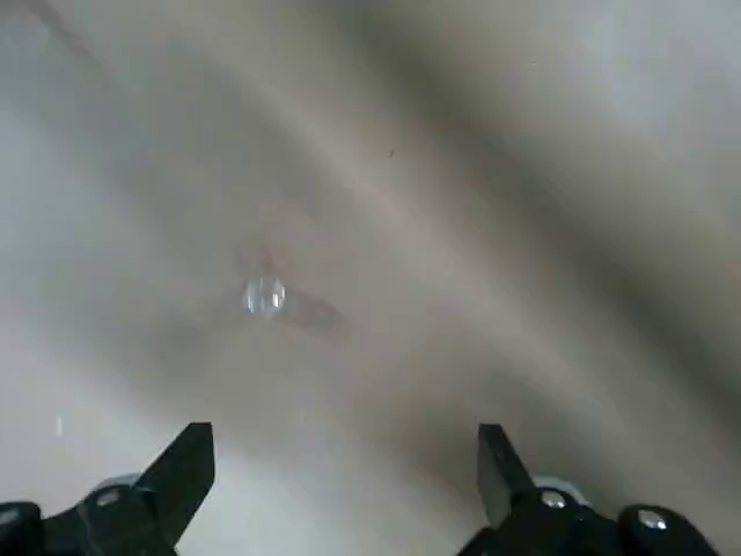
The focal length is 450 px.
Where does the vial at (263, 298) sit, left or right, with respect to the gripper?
Left.
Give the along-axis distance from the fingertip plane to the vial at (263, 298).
Approximately 20.7 cm.
